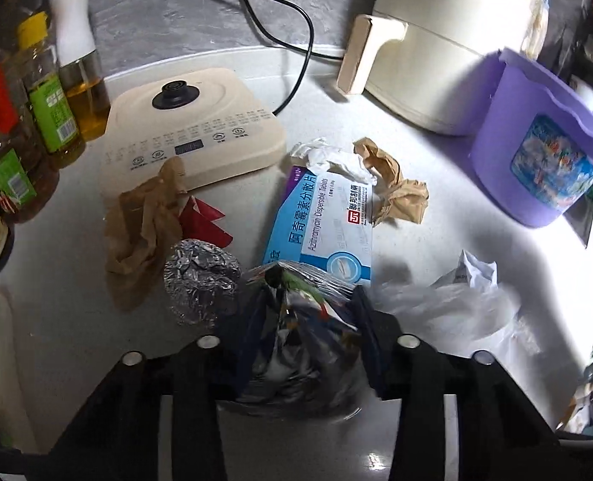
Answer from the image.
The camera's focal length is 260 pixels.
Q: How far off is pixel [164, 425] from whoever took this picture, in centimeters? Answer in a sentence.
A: Pixel [164, 425] sits 10.2 cm from the camera.
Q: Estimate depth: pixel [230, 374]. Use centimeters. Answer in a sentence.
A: From the viewpoint of this photo, pixel [230, 374] is 6.8 cm away.
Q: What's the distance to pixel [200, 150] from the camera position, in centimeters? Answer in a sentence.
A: The estimated depth of pixel [200, 150] from the camera is 19.0 cm.
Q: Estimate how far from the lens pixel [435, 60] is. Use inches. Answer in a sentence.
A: In this image, the depth of pixel [435, 60] is roughly 8.7 in.
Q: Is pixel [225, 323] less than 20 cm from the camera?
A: yes
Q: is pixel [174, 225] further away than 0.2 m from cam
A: no
